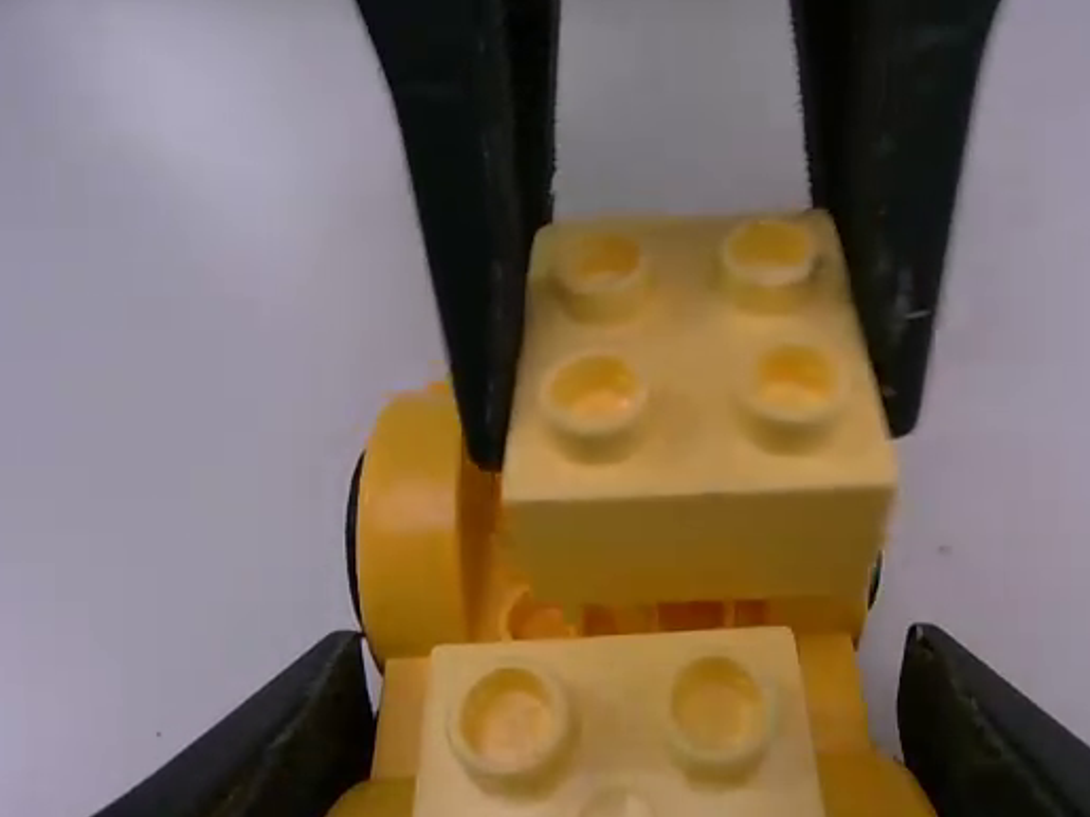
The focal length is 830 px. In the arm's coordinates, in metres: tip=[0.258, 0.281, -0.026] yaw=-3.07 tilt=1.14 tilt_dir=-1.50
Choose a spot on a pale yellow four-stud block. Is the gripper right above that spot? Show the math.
Pale yellow four-stud block: pixel (703, 386)
Going straight down, the gripper lands at: (639, 678)
Offset right in the image: about 0.007 m
Offset up in the image: about 0.014 m
Image right, in the arm's axes = (cos(yaw), sin(yaw)) = (cos(-3.07), sin(-3.07)) = (-0.997, -0.072)
Image up, in the arm's axes = (-sin(yaw), cos(yaw)) = (0.072, -0.997)
Move = offset right * image right + offset up * image up = 0.007 * (-0.997, -0.072) + 0.014 * (0.072, -0.997) = (-0.006, -0.014) m
Target = tip + move = (0.258, 0.281) + (-0.006, -0.014) = (0.252, 0.267) m
Distance to move = sqrt((-0.006)^2 + (-0.014)^2) = 0.015 m
Lined up (within 0.02 m)? 0.015 < 0.02, so yes
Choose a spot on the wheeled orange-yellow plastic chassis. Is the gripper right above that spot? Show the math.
Wheeled orange-yellow plastic chassis: pixel (834, 697)
Going straight down, the gripper lands at: (639, 678)
Offset right in the image: about 0.020 m
Offset up in the image: about -0.005 m
Image right, in the arm's axes = (cos(yaw), sin(yaw)) = (cos(-3.07), sin(-3.07)) = (-0.997, -0.072)
Image up, in the arm's axes = (-sin(yaw), cos(yaw)) = (0.072, -0.997)
Move = offset right * image right + offset up * image up = 0.020 * (-0.997, -0.072) + (-0.005) * (0.072, -0.997) = (-0.020, 0.004) m
Target = tip + move = (0.258, 0.281) + (-0.020, 0.004) = (0.238, 0.285) m
Distance to move = sqrt((-0.020)^2 + 0.004^2) = 0.02040 m
Lined up (within 0.02 m)? 0.02040 >= 0.02, so no
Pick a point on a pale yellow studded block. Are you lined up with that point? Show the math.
Pale yellow studded block: pixel (619, 767)
Going straight down, the gripper lands at: (639, 678)
Offset right in the image: about -0.001 m
Offset up in the image: about -0.016 m
Image right, in the arm's axes = (cos(yaw), sin(yaw)) = (cos(-3.07), sin(-3.07)) = (-0.997, -0.072)
Image up, in the arm's axes = (-sin(yaw), cos(yaw)) = (0.072, -0.997)
Move = offset right * image right + offset up * image up = -0.001 * (-0.997, -0.072) + (-0.016) * (0.072, -0.997) = (0.000, 0.016) m
Target = tip + move = (0.258, 0.281) + (0.000, 0.016) = (0.258, 0.297) m
Distance to move = sqrt(0.000^2 + 0.016^2) = 0.016 m
Lined up (within 0.02 m)? 0.016 < 0.02, so yes
